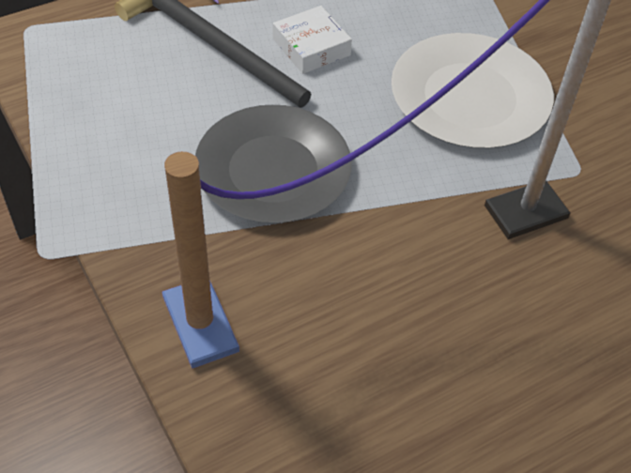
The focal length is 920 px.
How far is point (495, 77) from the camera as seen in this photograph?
1208 millimetres

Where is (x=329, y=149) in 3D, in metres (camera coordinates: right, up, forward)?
(0.016, 0.104, 1.110)

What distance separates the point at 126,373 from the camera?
68.68 inches

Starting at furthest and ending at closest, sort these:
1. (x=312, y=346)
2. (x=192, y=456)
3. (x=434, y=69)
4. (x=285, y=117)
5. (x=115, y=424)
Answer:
(x=115, y=424) > (x=434, y=69) > (x=285, y=117) > (x=312, y=346) > (x=192, y=456)

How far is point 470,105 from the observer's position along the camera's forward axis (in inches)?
46.27

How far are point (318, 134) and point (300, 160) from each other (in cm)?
4.3

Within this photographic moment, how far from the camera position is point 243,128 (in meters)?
1.13

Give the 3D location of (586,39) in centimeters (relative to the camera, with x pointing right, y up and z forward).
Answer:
(25.3, 18.3, 85.7)

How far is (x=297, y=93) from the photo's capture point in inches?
45.24

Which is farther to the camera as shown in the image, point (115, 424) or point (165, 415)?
point (115, 424)

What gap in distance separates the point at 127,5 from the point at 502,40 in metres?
0.61

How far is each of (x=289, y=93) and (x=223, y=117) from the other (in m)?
0.09

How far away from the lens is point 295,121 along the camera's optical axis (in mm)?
1135

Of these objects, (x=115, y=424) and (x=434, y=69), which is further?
(x=115, y=424)

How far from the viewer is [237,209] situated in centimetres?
104.4

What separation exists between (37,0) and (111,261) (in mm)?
695

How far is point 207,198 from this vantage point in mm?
1073
